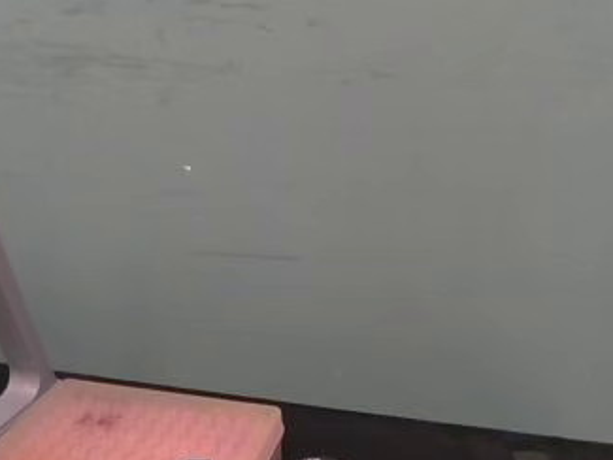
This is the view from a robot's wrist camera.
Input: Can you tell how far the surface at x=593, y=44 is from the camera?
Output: 57.8 cm.
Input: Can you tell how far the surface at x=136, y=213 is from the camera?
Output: 74.9 cm.
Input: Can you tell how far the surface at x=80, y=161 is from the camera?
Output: 74.6 cm.
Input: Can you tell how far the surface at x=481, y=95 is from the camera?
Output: 61.7 cm.
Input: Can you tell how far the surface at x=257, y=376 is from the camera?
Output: 77.8 cm.
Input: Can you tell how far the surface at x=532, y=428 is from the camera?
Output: 70.6 cm.
